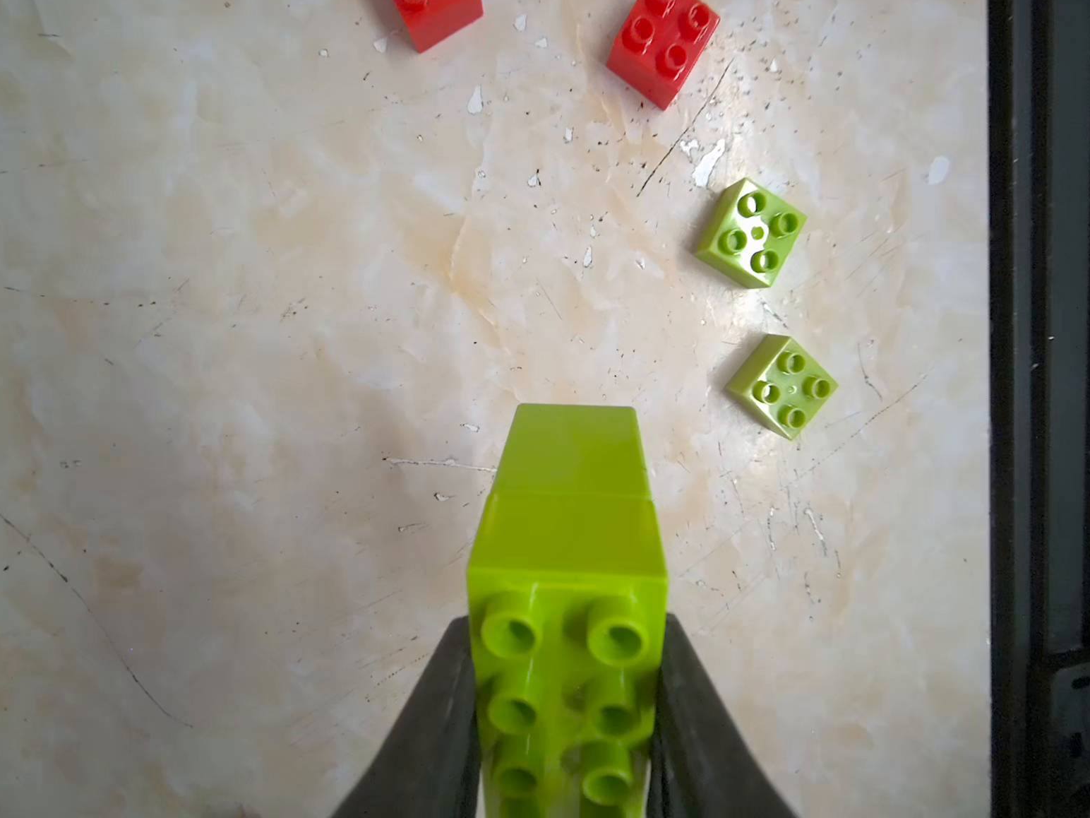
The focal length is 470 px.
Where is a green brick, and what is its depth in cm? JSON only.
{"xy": [567, 575], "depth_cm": 7.4}
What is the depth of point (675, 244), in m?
0.22
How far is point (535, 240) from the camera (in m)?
0.21
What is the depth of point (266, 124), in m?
0.20
